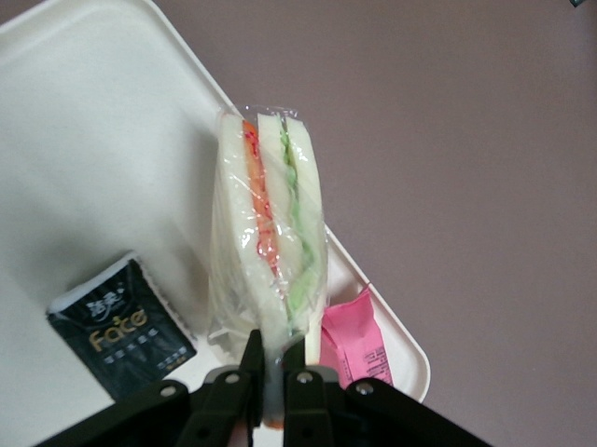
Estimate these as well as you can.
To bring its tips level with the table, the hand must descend 112 millimeters.
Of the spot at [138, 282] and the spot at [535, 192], the spot at [138, 282] is higher.
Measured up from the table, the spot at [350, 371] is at 39 millimeters.
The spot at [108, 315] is 33 millimeters above the table.
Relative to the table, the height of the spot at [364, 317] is 34 millimeters.
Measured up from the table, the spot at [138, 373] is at 33 millimeters.
